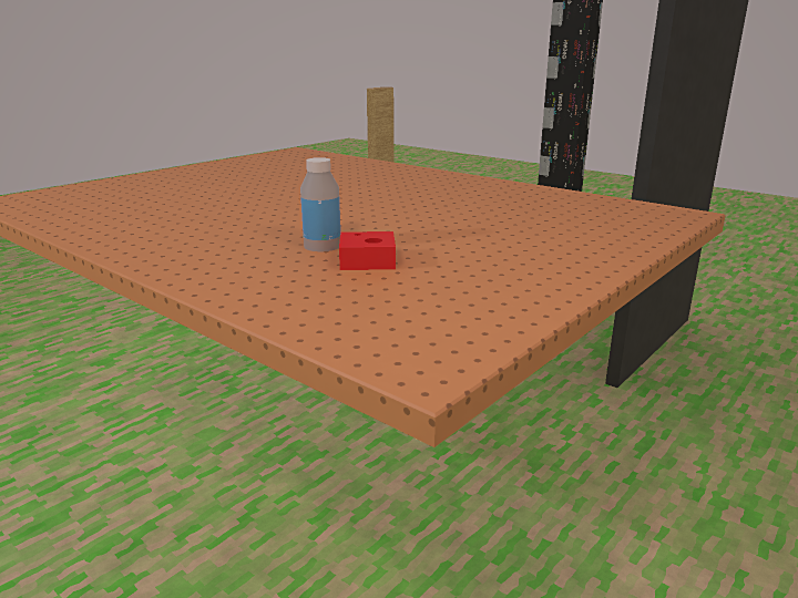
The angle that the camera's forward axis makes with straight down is 67°.
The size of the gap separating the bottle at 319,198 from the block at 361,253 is 19 mm.
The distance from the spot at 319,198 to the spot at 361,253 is 100 mm.
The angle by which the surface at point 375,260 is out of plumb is 0°.
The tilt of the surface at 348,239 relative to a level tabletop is 0°.
